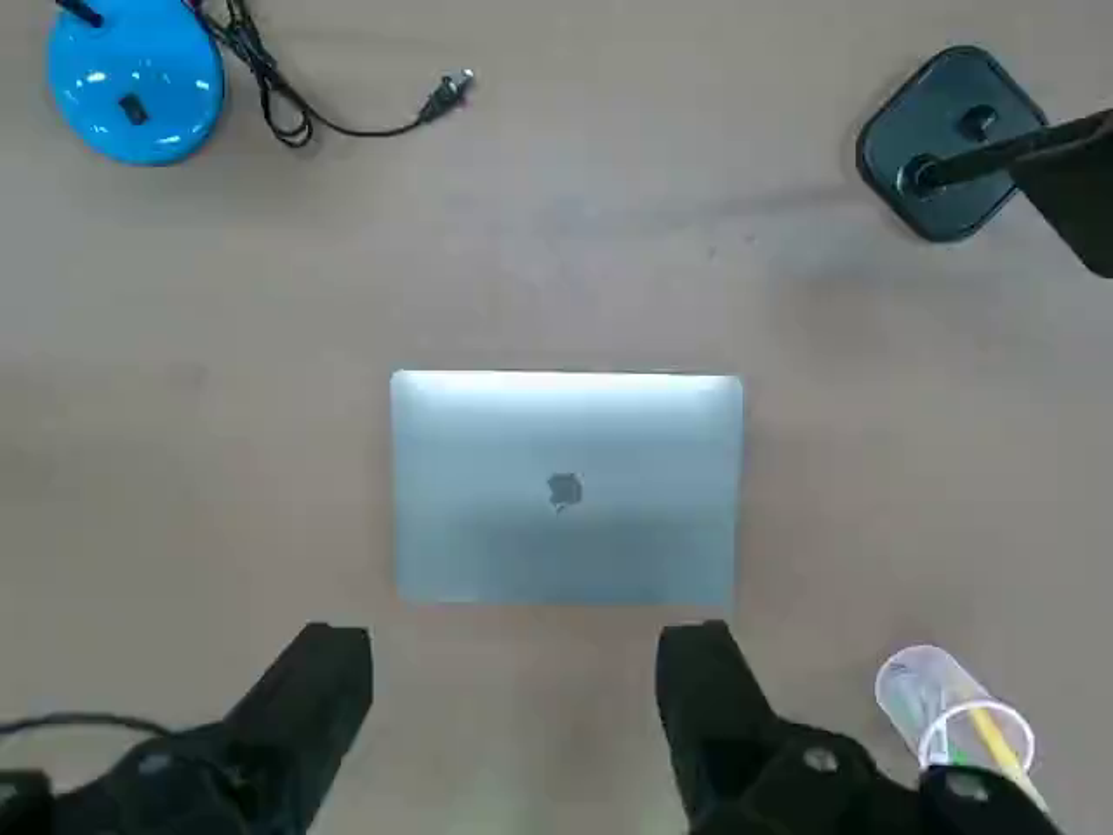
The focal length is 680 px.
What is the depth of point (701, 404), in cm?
57.8
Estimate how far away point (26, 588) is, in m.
0.635
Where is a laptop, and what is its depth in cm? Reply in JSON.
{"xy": [550, 486], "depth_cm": 59.5}
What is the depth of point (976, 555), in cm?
60.7
